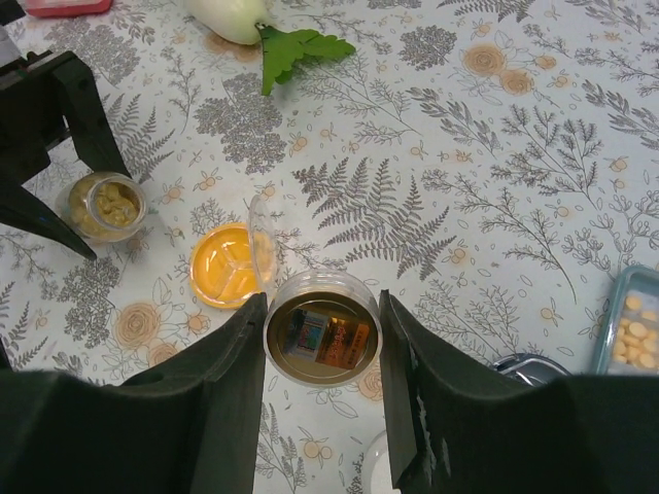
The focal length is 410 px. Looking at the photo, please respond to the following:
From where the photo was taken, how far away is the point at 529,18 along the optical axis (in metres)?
0.414

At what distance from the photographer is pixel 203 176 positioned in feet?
1.284

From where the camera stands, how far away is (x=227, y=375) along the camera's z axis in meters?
0.086

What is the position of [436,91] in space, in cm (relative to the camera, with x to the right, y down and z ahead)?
(10.4, -15.7, 39.4)

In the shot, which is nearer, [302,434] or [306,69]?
[302,434]

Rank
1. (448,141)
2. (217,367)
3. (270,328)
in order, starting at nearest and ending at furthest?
(217,367) < (270,328) < (448,141)

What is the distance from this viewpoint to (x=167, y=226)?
0.375 m

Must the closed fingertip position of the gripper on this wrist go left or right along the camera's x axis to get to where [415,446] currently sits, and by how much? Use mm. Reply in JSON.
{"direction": "right", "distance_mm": 21}

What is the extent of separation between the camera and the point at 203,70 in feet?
1.456

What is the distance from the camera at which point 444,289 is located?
12.66 inches

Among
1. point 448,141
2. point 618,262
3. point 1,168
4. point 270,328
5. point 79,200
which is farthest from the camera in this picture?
point 448,141

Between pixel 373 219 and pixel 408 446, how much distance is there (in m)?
0.265

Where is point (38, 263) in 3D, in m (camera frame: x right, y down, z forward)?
(-0.275, 0.012, 0.378)

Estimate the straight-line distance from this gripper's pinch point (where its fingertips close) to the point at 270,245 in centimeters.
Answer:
19.5

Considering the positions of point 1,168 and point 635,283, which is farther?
point 635,283

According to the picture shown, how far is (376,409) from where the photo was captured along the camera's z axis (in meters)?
0.296

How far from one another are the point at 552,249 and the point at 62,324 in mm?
420

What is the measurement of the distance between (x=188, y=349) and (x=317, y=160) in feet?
1.011

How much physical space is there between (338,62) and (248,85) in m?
0.098

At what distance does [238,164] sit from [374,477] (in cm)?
29.5

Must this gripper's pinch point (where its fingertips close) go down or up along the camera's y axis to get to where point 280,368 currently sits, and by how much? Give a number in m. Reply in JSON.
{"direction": "down", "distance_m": 0.020}

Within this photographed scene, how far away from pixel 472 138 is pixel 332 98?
0.469 feet

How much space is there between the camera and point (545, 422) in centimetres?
4.3

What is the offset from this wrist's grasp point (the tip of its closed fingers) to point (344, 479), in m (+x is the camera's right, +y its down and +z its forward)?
(0.012, 0.141, 0.132)

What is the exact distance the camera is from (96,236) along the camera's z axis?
30.1 cm

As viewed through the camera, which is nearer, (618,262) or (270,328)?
(270,328)

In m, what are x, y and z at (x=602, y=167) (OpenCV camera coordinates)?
(0.234, -0.072, 0.343)
